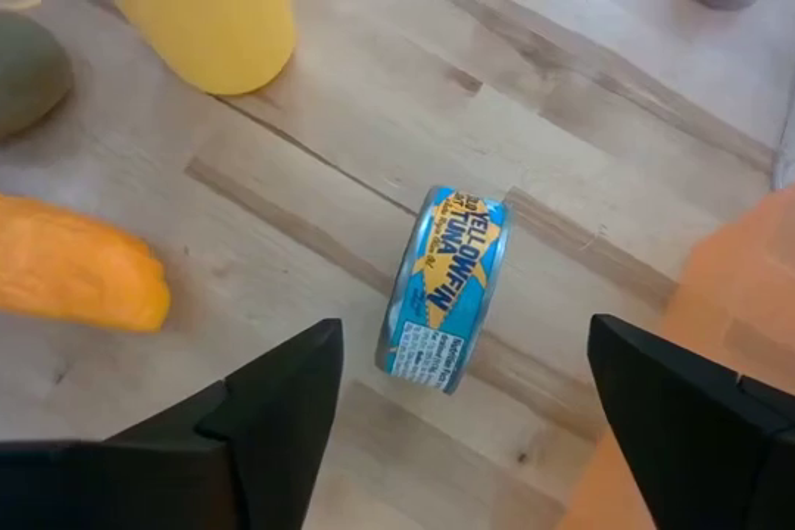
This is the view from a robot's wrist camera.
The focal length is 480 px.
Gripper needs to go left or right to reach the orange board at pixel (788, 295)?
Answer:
Right
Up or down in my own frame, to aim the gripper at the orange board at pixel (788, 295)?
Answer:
Down
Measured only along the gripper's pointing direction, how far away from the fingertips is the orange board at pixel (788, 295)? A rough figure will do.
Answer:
14 cm
